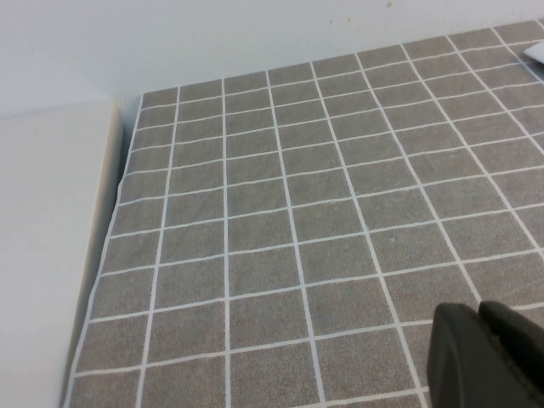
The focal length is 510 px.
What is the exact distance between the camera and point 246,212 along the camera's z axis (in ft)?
1.326

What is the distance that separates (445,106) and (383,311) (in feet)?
0.827

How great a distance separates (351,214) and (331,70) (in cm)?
25.3

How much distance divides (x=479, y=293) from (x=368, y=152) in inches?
6.72

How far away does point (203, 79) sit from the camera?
60.2 centimetres

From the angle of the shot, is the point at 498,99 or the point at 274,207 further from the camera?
the point at 498,99

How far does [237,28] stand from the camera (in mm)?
566

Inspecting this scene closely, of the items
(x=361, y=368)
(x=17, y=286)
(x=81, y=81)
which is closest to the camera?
(x=361, y=368)

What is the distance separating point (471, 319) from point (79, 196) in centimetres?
41.4

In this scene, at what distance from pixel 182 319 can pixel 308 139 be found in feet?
0.718

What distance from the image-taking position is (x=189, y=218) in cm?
41.0

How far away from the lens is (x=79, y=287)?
0.367 metres

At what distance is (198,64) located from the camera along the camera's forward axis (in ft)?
1.930

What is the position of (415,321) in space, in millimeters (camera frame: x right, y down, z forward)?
(86, 65, 303)

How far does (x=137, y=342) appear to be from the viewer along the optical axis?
32.0 cm

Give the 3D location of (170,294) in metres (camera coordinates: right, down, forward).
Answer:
(-0.067, 0.057, 0.348)

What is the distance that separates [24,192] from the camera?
475mm

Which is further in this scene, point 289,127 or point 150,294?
point 289,127

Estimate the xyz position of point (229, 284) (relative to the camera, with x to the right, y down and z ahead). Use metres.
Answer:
(-0.027, 0.050, 0.348)

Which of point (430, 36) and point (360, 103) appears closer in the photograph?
point (360, 103)

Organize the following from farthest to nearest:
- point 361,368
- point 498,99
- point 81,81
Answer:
point 81,81 → point 498,99 → point 361,368

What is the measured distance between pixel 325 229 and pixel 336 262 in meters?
0.035

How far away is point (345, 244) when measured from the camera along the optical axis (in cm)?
36.1
